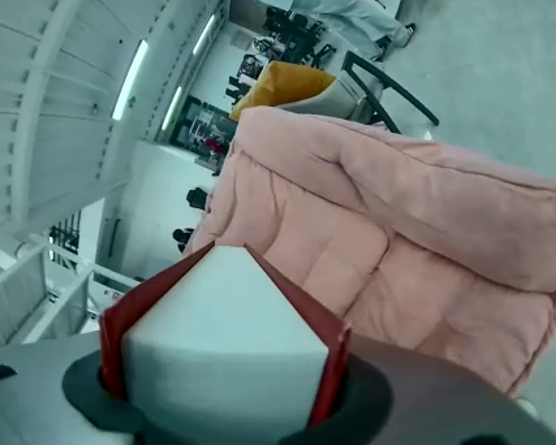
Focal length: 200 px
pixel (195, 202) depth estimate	4.222 m
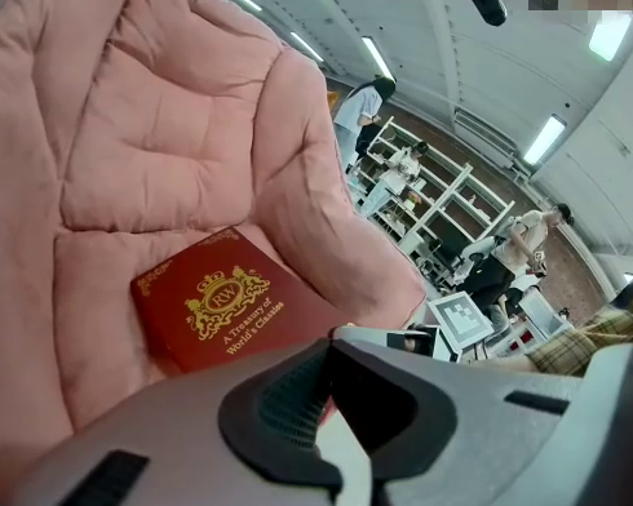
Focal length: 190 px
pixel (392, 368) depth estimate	0.069 m
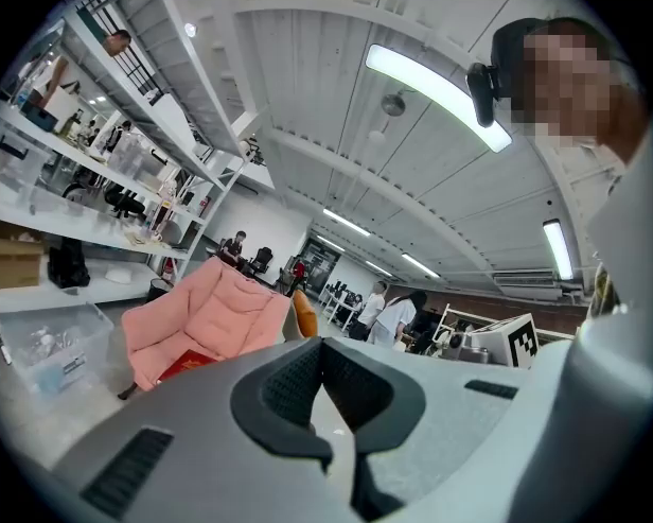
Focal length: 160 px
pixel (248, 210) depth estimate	4.742 m
